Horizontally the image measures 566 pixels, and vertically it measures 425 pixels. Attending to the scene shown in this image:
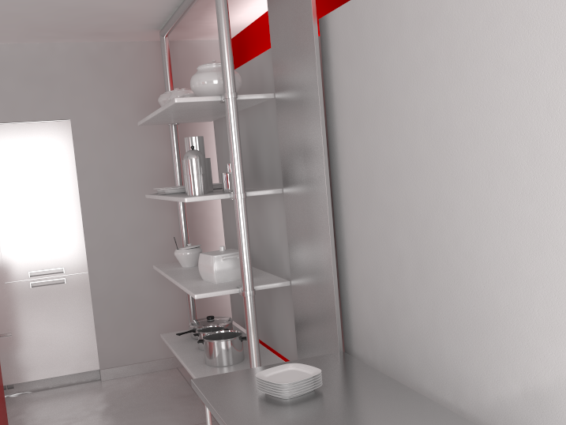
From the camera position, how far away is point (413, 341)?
2.66m

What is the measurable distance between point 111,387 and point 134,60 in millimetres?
2509

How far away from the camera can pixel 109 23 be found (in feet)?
15.7

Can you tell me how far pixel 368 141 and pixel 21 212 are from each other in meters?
3.34

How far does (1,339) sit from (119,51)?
92.3 inches

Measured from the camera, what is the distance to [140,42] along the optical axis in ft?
18.1

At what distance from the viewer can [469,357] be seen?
7.54ft

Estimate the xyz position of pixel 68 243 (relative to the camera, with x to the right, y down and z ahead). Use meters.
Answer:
(-1.64, 0.24, 5.38)

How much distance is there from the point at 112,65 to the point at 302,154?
2628mm

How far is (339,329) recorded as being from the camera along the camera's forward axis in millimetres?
3196

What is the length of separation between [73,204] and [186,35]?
1.56 metres

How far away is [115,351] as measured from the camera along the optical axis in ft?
18.1

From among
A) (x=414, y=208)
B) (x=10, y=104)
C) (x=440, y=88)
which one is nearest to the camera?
(x=440, y=88)

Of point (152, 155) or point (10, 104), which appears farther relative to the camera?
point (152, 155)

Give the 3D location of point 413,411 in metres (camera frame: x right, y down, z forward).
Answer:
(0.45, 0.68, 2.36)

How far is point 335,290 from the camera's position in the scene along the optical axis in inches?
125

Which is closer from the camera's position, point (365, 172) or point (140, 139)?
point (365, 172)

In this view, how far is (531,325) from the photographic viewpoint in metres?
1.97

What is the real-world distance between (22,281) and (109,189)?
94 centimetres

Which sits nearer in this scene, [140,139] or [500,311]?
[500,311]

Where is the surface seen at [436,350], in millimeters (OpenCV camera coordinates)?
(554, 498, 2498)

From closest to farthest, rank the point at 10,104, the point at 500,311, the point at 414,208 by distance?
1. the point at 500,311
2. the point at 414,208
3. the point at 10,104

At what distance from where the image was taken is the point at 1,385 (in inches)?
159
